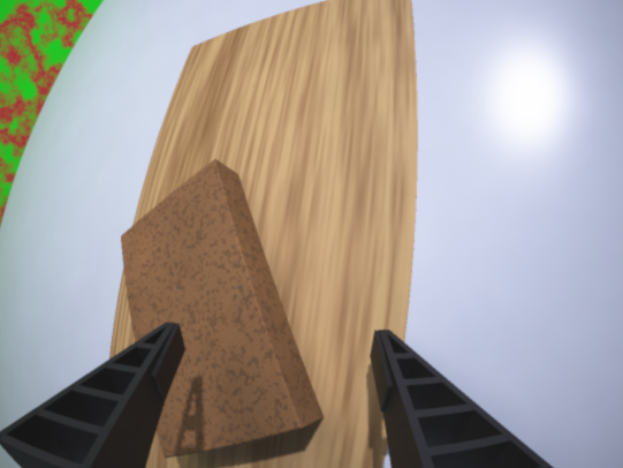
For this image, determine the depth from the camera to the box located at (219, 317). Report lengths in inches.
6in
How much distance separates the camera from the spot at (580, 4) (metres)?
0.13m
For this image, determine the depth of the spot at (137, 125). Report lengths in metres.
0.28m
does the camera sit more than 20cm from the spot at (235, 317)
No
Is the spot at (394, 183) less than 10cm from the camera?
No
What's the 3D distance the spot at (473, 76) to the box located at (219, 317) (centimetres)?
17cm
